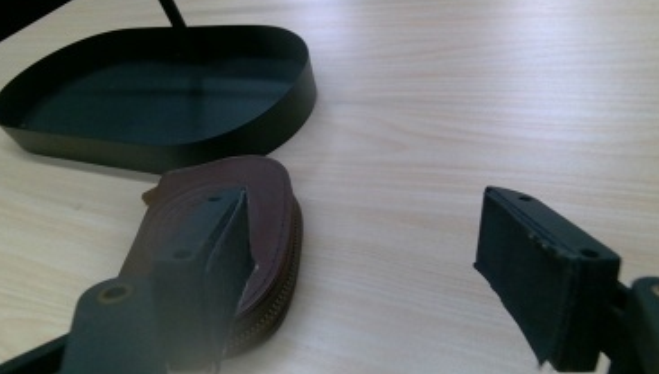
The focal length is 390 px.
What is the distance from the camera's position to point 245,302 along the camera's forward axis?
157 millimetres

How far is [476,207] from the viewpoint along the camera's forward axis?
203 mm

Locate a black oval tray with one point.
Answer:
[155, 139]

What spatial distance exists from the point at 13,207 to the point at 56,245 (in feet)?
0.224

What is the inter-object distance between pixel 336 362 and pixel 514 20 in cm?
30.5

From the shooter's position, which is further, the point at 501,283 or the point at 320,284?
the point at 320,284

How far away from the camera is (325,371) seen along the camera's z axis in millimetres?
161

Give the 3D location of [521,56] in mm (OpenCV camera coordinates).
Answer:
(141, -96, 286)

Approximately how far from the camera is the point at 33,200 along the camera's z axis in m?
0.277

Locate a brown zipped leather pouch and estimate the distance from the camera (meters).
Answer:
(270,209), 0.192 meters

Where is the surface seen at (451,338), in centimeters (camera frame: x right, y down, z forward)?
(5.1, 6.3, 16.1)

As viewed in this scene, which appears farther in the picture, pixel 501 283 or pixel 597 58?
pixel 597 58

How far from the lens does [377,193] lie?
0.222m

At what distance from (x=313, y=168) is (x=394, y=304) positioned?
0.103 meters

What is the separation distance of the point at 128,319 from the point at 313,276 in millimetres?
139

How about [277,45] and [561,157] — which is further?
[277,45]

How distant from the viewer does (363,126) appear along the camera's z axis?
0.865ft

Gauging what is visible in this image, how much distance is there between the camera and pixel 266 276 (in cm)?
16.5

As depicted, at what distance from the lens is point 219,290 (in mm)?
78
